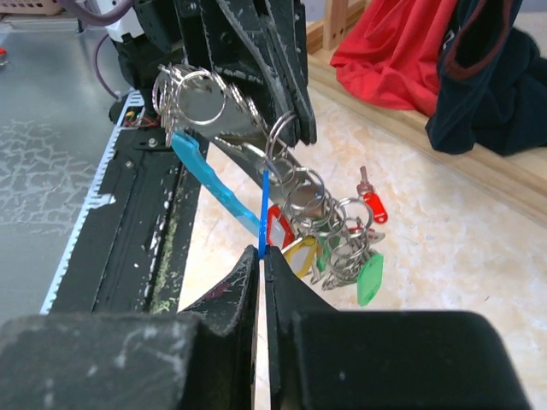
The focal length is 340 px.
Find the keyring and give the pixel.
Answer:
(301, 191)

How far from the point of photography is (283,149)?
0.153 meters

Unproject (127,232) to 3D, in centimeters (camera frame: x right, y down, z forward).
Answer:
(-19.8, 3.4, 45.5)

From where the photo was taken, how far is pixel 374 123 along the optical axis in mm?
527

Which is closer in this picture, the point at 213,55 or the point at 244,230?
the point at 213,55

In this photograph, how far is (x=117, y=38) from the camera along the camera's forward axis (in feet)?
1.442

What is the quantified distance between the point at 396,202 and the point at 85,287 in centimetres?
41.8

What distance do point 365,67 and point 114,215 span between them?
0.434 metres

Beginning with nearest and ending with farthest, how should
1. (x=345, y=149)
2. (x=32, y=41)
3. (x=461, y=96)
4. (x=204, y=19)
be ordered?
(x=204, y=19), (x=461, y=96), (x=345, y=149), (x=32, y=41)

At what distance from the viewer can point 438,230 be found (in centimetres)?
42.9

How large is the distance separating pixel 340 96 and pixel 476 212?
0.268m

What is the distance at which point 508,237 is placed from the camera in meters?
0.417

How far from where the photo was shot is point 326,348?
3.5 cm

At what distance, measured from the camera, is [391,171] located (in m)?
0.482

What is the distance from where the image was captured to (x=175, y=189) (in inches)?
19.75

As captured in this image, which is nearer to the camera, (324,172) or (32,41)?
(324,172)

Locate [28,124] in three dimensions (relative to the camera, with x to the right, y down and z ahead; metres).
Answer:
(-0.428, -0.146, 0.578)

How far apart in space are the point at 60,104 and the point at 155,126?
20.7cm
